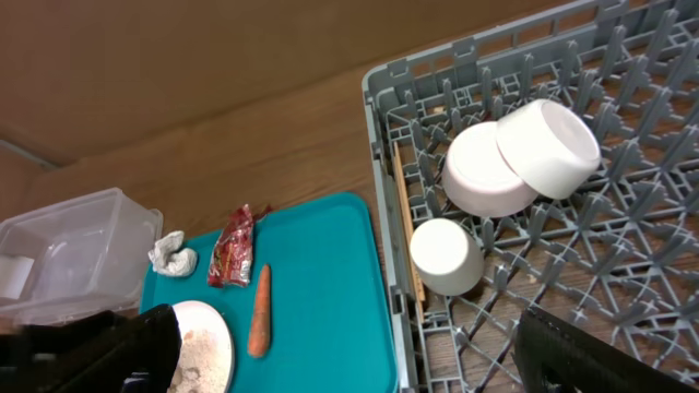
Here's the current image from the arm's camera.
Question: If the carrot were knocked directly away from the white cup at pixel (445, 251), would it slide toward the right or left edge of the picture?
Answer: left

Question: If the white cup were shoved straight away from the carrot, which way would it slide in the camera's view, right or left?
Answer: right

